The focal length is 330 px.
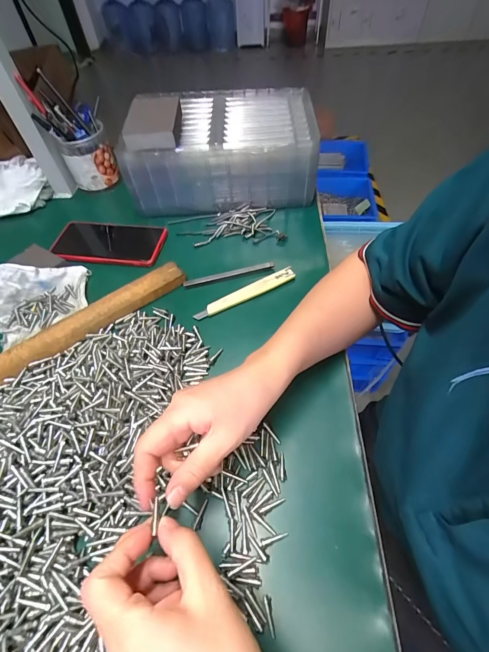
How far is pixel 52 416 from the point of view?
12.14 inches

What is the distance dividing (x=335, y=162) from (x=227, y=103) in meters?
1.32

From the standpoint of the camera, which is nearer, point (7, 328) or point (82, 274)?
point (7, 328)

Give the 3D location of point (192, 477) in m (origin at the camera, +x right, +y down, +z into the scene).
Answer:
(-0.037, 0.108, 0.232)

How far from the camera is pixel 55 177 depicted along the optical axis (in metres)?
0.54

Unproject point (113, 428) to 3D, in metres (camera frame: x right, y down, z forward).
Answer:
(-0.128, 0.100, 0.319)

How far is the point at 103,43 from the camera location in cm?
211.0

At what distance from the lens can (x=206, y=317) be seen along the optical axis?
0.40 meters

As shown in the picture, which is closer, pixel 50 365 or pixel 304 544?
pixel 304 544

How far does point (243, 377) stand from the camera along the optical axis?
0.26 metres

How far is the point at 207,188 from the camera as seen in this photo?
1.551 ft

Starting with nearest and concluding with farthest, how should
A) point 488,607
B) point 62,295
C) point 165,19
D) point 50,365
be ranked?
point 488,607
point 50,365
point 62,295
point 165,19

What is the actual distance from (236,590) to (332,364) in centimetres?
21.5

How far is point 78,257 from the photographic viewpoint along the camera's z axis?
46.4 cm

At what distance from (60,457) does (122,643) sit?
0.17 m

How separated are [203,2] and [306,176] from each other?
2.10m

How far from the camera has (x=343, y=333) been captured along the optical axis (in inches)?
12.85

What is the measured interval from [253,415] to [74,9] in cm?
270.8

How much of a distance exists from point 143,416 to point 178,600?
164mm

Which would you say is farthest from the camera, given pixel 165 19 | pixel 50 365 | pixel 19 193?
pixel 165 19

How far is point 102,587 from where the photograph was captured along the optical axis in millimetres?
177

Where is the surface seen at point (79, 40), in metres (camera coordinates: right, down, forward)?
(-1.056, -1.829, 2.080)
